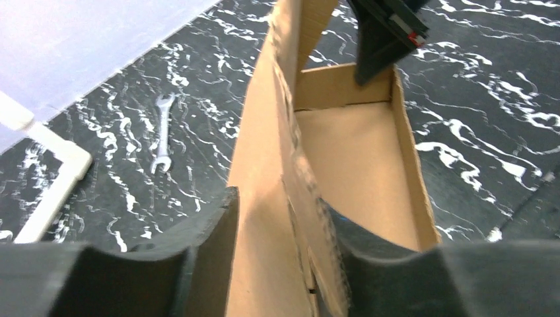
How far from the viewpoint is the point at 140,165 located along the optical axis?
1.504ft

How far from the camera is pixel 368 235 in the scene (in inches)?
3.39

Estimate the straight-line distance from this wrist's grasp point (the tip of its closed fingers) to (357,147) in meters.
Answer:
0.236

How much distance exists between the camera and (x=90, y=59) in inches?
23.67

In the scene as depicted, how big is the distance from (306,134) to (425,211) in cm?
18.5

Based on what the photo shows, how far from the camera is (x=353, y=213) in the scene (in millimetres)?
316

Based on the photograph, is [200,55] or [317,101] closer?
[317,101]

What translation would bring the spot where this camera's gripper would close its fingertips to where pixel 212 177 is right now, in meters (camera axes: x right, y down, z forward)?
(-0.086, 0.006, 0.256)

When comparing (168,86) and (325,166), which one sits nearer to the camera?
(325,166)

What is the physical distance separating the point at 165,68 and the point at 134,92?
81 mm

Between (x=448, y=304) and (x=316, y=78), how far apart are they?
373 mm

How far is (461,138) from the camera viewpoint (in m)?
0.335

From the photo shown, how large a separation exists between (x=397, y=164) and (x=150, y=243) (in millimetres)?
303

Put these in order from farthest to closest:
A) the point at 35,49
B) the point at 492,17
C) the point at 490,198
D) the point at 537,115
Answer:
the point at 35,49 > the point at 492,17 > the point at 537,115 > the point at 490,198

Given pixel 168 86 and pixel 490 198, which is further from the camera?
pixel 168 86

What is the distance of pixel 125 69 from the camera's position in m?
0.639

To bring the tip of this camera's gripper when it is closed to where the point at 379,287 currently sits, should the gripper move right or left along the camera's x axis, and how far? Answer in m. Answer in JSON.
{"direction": "right", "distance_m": 0.021}

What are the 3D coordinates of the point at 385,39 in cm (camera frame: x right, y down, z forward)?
(12.5, -13.6, 31.8)

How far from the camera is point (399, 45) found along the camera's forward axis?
1.040 ft

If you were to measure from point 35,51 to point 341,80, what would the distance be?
1.905 feet

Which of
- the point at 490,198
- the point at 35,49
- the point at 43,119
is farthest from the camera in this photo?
the point at 43,119

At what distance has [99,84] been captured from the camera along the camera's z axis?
634 mm

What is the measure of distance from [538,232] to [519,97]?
0.169 m

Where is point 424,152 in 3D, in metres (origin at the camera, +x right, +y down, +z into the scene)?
(0.178, -0.010, 0.339)

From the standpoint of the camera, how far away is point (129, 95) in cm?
57.8

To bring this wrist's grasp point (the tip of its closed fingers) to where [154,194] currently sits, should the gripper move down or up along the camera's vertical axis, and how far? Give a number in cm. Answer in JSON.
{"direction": "down", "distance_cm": 3.1}

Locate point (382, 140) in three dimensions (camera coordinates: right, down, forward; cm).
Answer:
(13.3, -2.5, 35.2)
